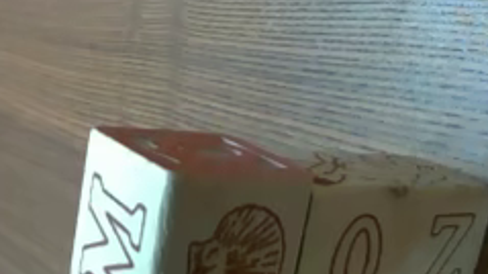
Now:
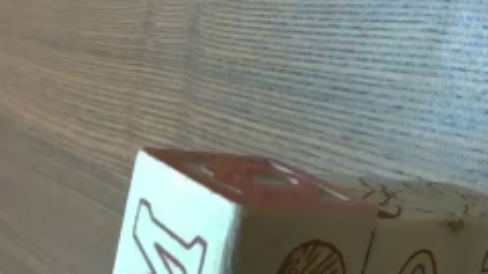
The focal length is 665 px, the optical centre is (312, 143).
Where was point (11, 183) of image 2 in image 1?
[16, 177]
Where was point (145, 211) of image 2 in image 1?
[98, 184]
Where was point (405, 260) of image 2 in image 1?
[347, 224]
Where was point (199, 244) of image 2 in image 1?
[140, 210]
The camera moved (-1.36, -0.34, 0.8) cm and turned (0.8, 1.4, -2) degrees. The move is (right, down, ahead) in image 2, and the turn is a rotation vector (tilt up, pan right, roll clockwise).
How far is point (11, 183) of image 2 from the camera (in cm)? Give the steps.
Same point in image 1: (16, 177)
Lens distortion: small
With the camera's turn undone = (16, 177) rotated by (-0.8, -1.4, 2) degrees = (-5, 176)
Shift in x = -5 − 11 = -16 px
Pixels from centre = -5 − 312 = -317 px
Depth = (focal length × move right − pixels from centre × move ahead) ÷ shift = (665 × (-1.36) − (-317) × 0.8) ÷ (-16) = (-904.4 − (-253.6)) ÷ (-16) = -650.8 ÷ (-16) = 40.7 cm
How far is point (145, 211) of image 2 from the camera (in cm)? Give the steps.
Same point in image 1: (98, 184)
Lens distortion: small
With the camera's turn undone = (98, 184) rotated by (-0.8, -1.4, 2) degrees = (78, 186)
Shift in x = 78 − 145 = -67 px
Pixels from centre = 78 − 312 = -234 px
Depth = (focal length × move right − pixels from centre × move ahead) ÷ shift = (665 × (-1.36) − (-234) × 0.8) ÷ (-67) = (-904.4 − (-187.2)) ÷ (-67) = -717.2 ÷ (-67) = 10.7 cm
